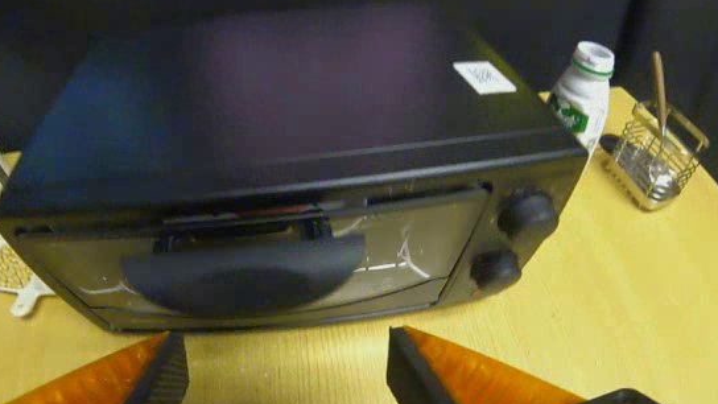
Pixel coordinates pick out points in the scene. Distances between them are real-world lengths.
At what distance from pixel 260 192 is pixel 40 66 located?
60.2 centimetres

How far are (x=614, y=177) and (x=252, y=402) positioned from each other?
472mm

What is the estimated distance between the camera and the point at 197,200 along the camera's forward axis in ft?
0.542

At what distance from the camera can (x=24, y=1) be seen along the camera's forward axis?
1.320 ft

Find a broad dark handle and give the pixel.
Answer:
(240,281)

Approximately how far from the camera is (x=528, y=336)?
0.296m

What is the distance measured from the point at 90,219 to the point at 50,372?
0.220 metres

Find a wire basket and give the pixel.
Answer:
[657,157]

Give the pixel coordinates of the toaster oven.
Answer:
(291,173)

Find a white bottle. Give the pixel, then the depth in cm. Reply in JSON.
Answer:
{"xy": [584, 94], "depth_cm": 32.7}

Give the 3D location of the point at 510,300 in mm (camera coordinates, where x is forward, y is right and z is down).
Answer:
(321, 124, 93)

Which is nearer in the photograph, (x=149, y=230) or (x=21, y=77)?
(x=149, y=230)

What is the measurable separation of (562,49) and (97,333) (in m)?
0.933

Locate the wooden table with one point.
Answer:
[660,318]

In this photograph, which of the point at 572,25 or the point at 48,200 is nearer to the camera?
the point at 48,200

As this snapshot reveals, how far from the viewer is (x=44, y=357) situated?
0.258 m

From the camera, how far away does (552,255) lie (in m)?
0.358

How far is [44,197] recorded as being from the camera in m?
0.157

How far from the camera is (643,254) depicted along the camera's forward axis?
1.173ft

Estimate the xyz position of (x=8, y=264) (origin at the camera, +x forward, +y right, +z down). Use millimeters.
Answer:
(308, -335, 85)

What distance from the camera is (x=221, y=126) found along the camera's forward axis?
0.199 m

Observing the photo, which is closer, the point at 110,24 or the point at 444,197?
the point at 444,197
